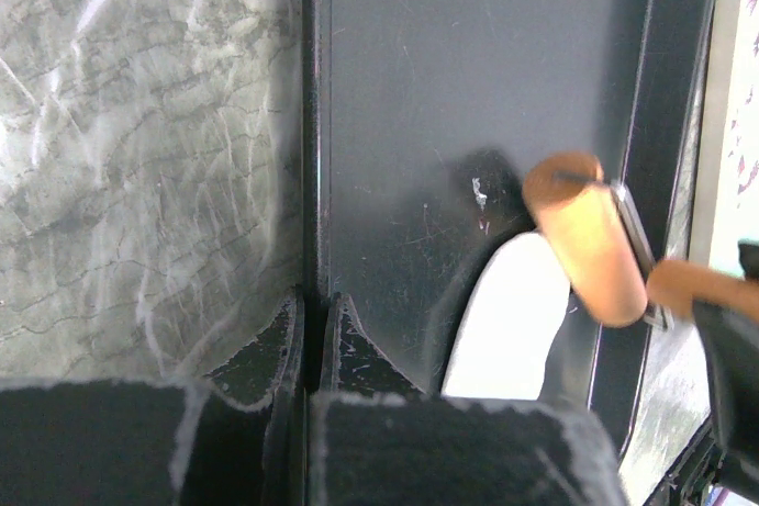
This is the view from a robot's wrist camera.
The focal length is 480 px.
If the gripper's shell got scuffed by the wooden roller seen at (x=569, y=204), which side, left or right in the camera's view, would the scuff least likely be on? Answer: Left.
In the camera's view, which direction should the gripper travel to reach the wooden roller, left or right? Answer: Right.
